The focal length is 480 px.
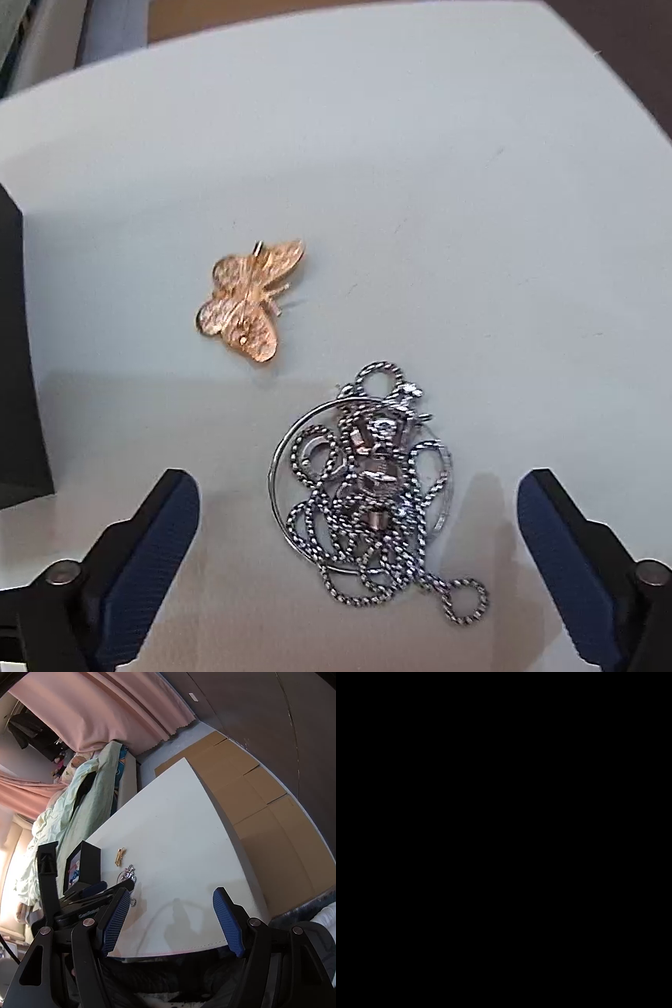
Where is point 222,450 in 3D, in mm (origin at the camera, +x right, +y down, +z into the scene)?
(-32, 32, 129)

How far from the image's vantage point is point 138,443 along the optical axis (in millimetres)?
129

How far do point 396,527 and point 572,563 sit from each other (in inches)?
2.16

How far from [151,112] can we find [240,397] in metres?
0.133

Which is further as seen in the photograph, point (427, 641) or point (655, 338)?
point (655, 338)

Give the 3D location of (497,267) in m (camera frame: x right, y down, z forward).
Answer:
(0.054, -0.023, 0.152)

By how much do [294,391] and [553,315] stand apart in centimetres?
8.7

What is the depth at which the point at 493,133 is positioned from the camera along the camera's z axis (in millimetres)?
176

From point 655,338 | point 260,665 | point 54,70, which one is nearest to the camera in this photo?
point 260,665

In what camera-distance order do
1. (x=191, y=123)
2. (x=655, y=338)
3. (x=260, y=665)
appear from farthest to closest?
(x=191, y=123)
(x=655, y=338)
(x=260, y=665)

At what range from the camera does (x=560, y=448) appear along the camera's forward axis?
0.130 meters

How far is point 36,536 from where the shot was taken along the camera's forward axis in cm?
11.6

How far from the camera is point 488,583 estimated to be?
0.115m

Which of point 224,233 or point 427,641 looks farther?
point 224,233

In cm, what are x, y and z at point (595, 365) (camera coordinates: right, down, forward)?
(8.5, 0.9, 14.0)

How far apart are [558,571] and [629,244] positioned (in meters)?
0.133

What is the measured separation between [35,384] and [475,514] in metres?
0.143

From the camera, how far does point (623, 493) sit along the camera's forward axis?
12.4 centimetres

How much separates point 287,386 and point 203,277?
0.046 metres

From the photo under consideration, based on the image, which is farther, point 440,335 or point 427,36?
point 427,36

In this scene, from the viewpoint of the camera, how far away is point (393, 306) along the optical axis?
147 mm

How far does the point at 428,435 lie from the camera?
132 mm

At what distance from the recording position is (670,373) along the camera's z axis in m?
0.138
